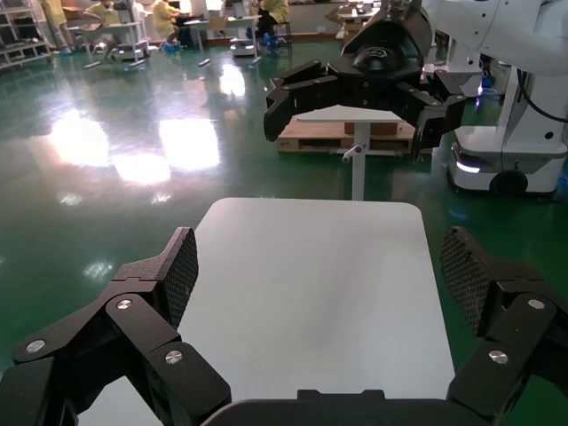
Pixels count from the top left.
Would you say the tabletop seen at (311,293) lies more than 1 m from where the camera is? Reply YES or NO.
NO
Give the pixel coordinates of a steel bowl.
I can't answer that: there isn't a steel bowl in the photo.
